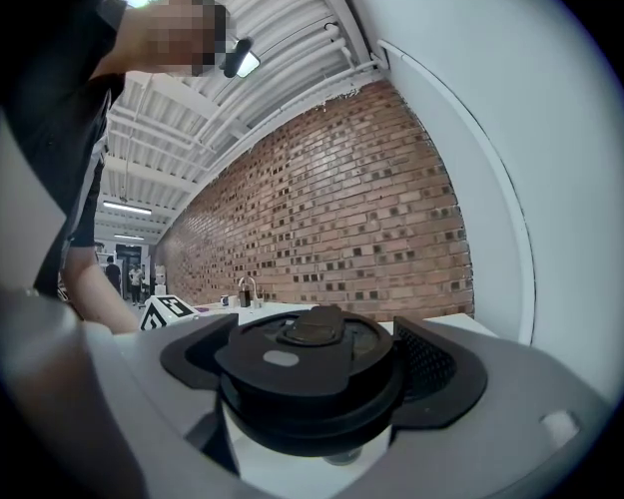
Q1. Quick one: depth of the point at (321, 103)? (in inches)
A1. 40.6 in.

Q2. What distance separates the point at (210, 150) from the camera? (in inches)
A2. 59.6 in.

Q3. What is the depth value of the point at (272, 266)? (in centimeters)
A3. 112.1 cm.

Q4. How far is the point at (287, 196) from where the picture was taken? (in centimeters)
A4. 110.6 cm.

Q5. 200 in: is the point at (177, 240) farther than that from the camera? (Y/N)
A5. N.

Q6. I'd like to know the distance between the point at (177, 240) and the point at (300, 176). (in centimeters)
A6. 327.6 cm.

